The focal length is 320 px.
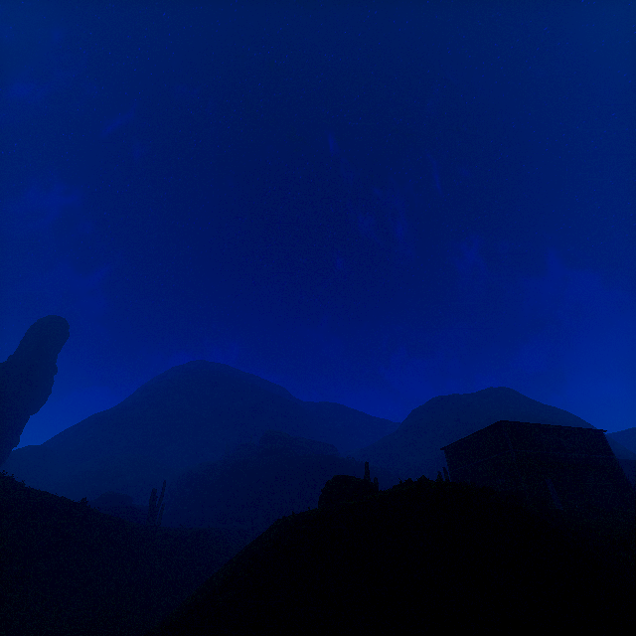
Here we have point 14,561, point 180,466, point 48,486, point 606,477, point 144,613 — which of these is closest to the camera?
point 14,561

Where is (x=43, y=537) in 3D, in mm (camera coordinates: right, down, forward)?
(-18928, 15095, 21906)

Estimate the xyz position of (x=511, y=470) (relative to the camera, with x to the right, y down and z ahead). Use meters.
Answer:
(14.25, 11.24, 23.44)

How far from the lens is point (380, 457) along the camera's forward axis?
69.6 m

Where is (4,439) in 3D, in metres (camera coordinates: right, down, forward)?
(-46.89, 18.21, 47.56)

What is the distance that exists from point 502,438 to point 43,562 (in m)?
32.9

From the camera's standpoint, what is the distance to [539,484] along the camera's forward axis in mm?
22469

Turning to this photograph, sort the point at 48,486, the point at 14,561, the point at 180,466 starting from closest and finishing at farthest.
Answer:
the point at 14,561 < the point at 48,486 < the point at 180,466

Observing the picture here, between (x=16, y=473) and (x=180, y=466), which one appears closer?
(x=16, y=473)

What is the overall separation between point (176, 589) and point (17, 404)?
4567 centimetres

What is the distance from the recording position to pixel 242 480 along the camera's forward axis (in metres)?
49.9

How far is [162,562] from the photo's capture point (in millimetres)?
26594

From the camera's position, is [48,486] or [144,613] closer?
[144,613]

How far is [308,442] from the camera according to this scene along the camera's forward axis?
68.2m

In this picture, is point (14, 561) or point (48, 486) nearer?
point (14, 561)

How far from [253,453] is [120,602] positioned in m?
41.1

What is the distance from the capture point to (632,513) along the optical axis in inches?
829

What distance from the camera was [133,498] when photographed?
55.7 metres

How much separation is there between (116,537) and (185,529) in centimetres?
943

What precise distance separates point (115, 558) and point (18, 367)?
154 ft

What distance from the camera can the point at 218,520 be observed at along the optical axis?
4344 centimetres

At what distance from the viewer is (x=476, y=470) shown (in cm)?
2669

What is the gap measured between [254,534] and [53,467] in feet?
162
